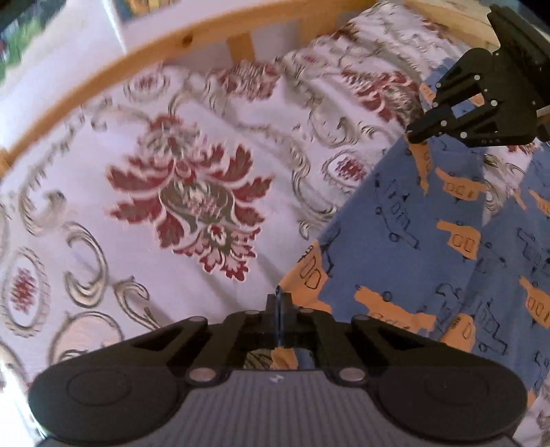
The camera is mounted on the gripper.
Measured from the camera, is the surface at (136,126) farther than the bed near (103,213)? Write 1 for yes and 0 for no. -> 1
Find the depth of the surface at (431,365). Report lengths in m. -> It's 0.055 meters away.
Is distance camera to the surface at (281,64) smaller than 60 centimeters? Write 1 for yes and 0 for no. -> 1
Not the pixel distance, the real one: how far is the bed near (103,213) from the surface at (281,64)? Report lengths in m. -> Around 0.422 meters, point to point.
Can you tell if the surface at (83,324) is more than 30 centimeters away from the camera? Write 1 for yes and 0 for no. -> 0
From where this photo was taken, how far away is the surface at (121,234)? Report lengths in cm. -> 17.8 centimeters or so.
